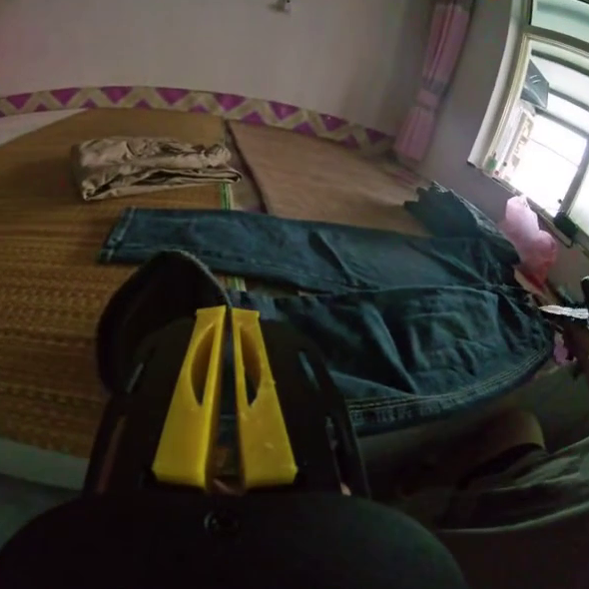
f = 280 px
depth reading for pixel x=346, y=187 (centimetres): 86.1
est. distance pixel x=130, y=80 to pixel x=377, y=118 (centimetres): 156.5
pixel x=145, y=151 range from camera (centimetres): 54.6
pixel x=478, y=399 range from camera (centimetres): 32.4
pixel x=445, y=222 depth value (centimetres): 75.7
